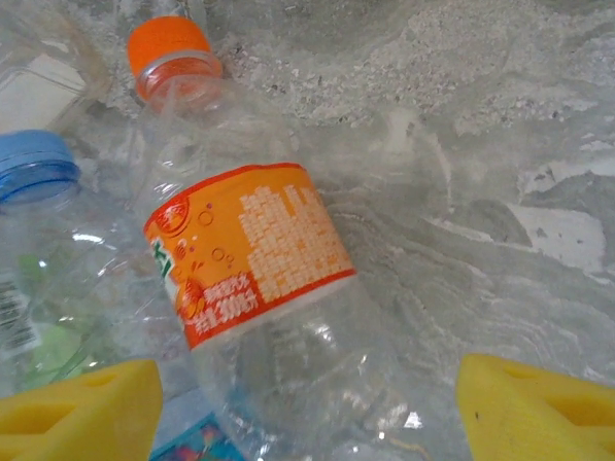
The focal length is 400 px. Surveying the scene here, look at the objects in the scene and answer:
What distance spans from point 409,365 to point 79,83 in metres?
0.18

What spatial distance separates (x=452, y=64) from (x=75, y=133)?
163mm

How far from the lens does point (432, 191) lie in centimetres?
15.3

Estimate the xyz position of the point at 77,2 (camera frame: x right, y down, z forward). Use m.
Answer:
(-0.103, -0.102, 0.176)

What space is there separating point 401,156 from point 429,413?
10.0cm

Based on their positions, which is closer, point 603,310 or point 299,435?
point 299,435

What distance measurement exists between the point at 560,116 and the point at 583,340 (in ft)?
0.27

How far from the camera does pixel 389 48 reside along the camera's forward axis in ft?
0.50

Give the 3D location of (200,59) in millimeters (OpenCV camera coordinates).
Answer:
(-38, -62, 142)

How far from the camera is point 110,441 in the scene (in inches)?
2.85

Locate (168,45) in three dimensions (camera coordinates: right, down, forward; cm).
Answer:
(-4.8, -6.4, 13.7)

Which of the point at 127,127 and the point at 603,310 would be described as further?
the point at 127,127

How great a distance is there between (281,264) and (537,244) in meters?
0.10

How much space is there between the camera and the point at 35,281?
0.501 feet

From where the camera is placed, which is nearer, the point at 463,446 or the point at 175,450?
the point at 175,450

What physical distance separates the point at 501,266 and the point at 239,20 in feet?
0.47

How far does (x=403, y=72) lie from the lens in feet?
0.50

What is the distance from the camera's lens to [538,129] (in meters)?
0.14

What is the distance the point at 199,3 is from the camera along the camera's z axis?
16.6 cm

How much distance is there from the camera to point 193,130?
12.5cm

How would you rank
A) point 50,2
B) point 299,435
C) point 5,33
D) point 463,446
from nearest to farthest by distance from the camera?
point 299,435 → point 5,33 → point 463,446 → point 50,2

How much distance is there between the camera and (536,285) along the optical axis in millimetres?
147

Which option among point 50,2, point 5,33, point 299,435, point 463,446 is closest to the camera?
point 299,435
